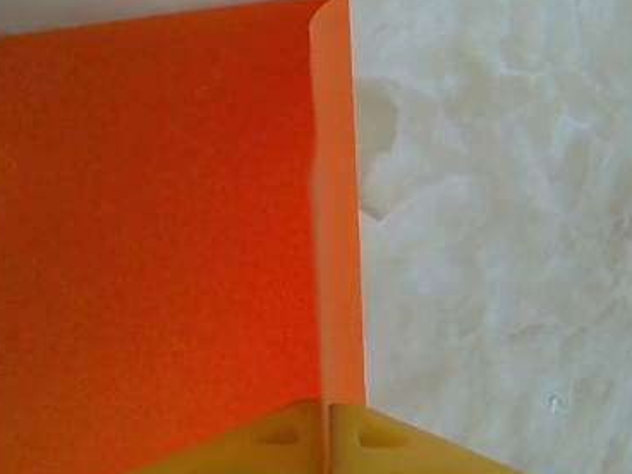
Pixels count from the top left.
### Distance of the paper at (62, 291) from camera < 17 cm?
yep

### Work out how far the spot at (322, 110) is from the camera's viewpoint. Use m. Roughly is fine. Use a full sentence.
The range from the camera to the spot at (322, 110) is 0.12 m.

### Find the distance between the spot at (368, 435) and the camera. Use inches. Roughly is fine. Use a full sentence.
The range from the camera to the spot at (368, 435) is 3 in.

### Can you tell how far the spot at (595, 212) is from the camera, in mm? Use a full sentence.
The spot at (595, 212) has a depth from the camera of 224 mm.

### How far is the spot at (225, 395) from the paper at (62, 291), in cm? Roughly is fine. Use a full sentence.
Measured in 3D, the distance from the spot at (225, 395) to the paper at (62, 291) is 4 cm.

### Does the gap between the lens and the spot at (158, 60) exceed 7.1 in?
nope

